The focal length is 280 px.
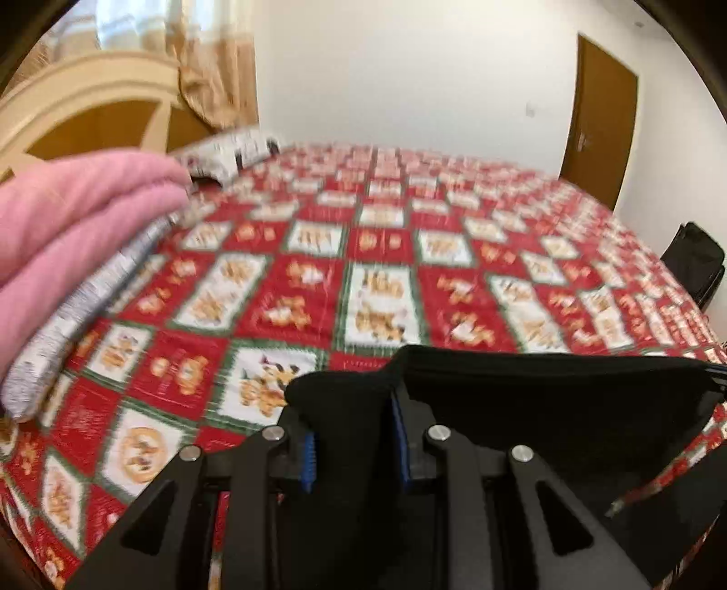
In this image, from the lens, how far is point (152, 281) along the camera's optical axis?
336 millimetres

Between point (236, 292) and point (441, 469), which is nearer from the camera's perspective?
point (441, 469)

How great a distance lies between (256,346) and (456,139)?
84.45 inches

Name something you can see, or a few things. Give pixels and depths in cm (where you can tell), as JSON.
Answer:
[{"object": "folded pink blanket", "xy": [76, 214]}, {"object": "red patchwork quilt", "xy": [377, 282], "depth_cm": 34.2}, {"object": "black pants", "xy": [545, 409], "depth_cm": 13.0}]

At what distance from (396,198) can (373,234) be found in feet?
0.649

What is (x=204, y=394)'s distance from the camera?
21.0 centimetres

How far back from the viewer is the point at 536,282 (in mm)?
373

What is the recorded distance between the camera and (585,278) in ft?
1.287

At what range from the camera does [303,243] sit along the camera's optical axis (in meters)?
0.405

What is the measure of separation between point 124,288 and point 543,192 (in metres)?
1.293

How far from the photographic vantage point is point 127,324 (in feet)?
0.862

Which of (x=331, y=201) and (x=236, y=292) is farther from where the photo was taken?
(x=331, y=201)

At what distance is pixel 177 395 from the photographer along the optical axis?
205 mm

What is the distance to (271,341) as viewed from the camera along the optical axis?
260 mm

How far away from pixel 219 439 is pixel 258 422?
0.036 meters

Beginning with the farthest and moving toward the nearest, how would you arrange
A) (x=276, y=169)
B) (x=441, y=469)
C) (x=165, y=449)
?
(x=276, y=169) > (x=165, y=449) > (x=441, y=469)

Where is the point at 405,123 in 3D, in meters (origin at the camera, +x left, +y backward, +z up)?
(-0.360, -1.651, 1.344)

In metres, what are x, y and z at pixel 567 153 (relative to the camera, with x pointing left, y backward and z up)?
(-1.868, -1.611, 1.381)
